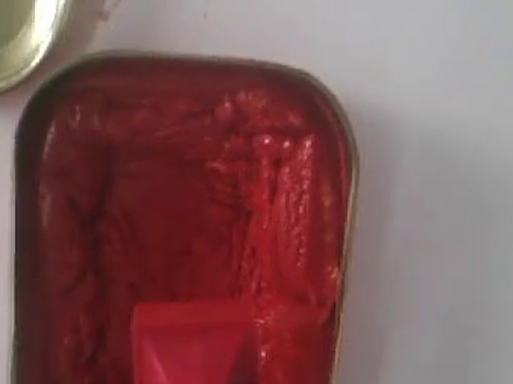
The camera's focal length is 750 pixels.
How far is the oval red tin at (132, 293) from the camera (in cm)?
19.9
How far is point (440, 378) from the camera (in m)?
0.215
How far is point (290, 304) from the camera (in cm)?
20.3
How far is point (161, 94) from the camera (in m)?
0.188
